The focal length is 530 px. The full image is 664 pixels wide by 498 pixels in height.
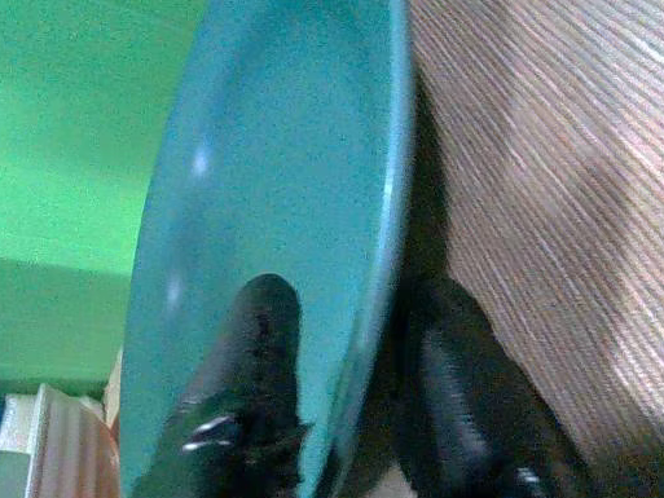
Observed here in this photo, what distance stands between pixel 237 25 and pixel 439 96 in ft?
0.36

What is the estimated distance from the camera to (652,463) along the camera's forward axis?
7.4 cm

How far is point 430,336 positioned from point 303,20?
0.379 ft

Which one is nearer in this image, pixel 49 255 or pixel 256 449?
pixel 256 449

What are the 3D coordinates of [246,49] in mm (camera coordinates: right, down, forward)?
(-33, -76, 200)

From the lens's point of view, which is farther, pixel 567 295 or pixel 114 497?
pixel 114 497

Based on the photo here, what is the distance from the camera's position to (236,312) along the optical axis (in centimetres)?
8.5

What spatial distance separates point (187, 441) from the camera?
0.06 m

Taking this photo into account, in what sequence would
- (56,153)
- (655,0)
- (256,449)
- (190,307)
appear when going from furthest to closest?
(56,153)
(190,307)
(655,0)
(256,449)

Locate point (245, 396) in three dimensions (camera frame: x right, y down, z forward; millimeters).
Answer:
(-11, 19, 67)

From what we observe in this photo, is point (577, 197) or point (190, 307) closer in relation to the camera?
point (577, 197)

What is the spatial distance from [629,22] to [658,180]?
1.10 inches

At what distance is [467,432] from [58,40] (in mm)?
321

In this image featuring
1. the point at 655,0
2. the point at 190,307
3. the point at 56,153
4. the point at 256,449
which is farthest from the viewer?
the point at 56,153

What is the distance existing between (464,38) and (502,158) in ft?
0.12

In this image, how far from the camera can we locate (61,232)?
1.316ft

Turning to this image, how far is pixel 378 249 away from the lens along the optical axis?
2.92 inches

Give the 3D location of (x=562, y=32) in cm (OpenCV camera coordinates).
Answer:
(4.2, -4.0, 9.8)

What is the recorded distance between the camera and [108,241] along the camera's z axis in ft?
1.37

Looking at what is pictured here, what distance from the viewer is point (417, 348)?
0.255 feet

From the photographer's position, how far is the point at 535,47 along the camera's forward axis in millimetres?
103

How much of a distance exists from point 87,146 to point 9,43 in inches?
3.11

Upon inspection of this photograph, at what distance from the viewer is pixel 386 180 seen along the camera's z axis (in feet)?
0.25
